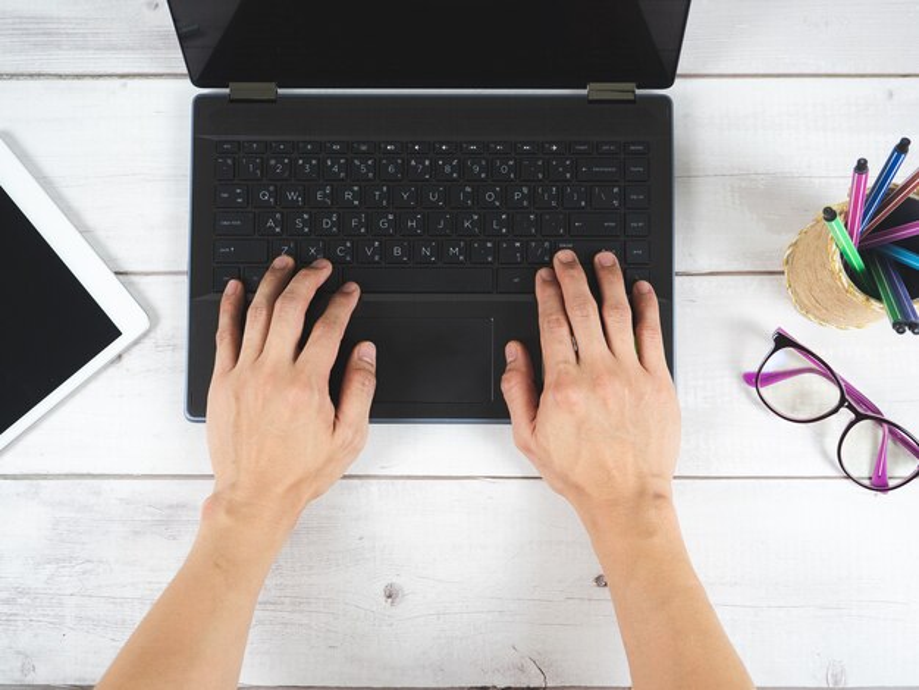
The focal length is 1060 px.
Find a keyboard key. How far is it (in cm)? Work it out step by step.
Location: (422, 279)
Edge pixels: (344, 278), (492, 281)
Span in the image = √((492 - 344)² + (281 - 278)²) = 148 px
True span ≈ 9.9 cm
Depth = focal length · true span / span in the image = 1060 · 9.9 / 148 = 70.9 cm
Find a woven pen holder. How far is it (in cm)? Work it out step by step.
Location: (825, 281)
Edge pixels: (799, 232), (853, 328)
Span in the image = √((853 - 799)² + (328 - 232)²) = 110 px
True span ≈ 6.9 cm
Depth = focal length · true span / span in the image = 1060 · 6.9 / 110 = 66.5 cm
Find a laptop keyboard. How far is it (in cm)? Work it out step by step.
Location: (429, 210)
Edge pixels: (213, 215), (649, 206)
Span in the image = √((649 - 213)² + (215 - 206)²) = 436 px
True span ≈ 29.0 cm
Depth = focal length · true span / span in the image = 1060 · 29.0 / 436 = 70.5 cm
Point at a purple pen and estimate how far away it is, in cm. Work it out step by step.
Location: (856, 200)
Edge pixels: (853, 242), (861, 159)
Span in the image = √((861 - 853)² + (242 - 159)²) = 83 px
True span ≈ 4.9 cm
Depth = focal length · true span / span in the image = 1060 · 4.9 / 83 = 62.6 cm
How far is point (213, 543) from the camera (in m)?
0.661
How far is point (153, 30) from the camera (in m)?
0.740
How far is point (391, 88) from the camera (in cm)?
71.7
